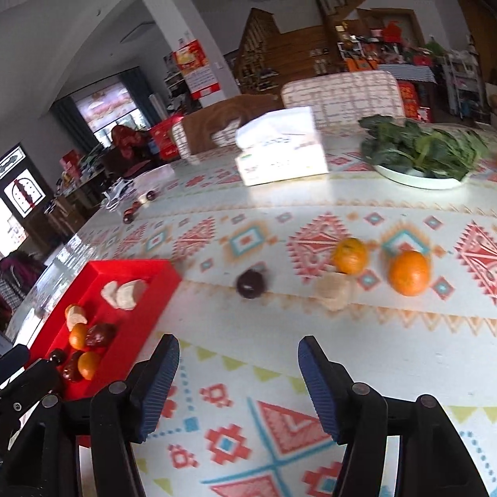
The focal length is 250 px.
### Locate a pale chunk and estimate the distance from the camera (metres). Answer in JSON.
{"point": [335, 293], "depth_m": 0.178}

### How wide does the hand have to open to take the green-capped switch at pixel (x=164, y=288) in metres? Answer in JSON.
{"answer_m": null}

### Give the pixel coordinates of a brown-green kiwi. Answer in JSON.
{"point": null}

